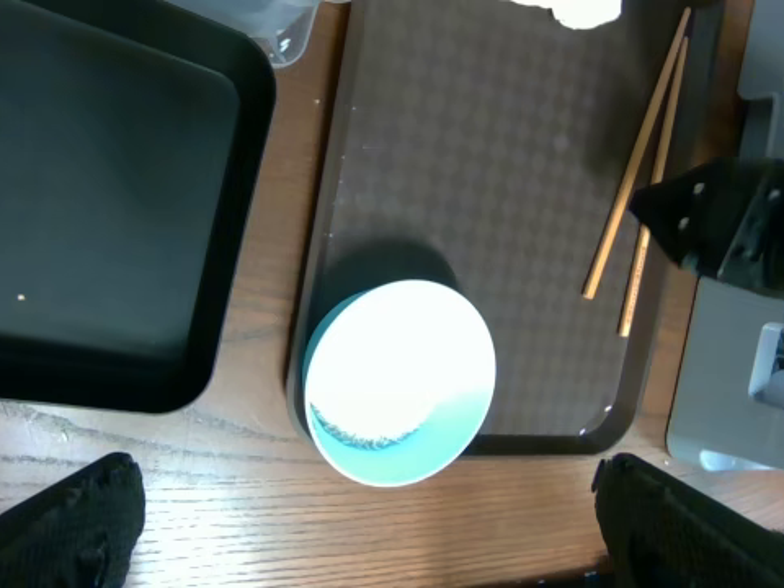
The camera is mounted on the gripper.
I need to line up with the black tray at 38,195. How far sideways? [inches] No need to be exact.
Left: 6 in.

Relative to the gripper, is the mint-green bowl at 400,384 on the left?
No.

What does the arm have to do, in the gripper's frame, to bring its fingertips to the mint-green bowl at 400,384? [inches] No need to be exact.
Right: 1 in / down: 5 in / forward: 8 in.

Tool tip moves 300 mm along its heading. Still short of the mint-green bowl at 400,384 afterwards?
No.

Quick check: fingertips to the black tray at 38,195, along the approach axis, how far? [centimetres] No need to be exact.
About 18 cm.

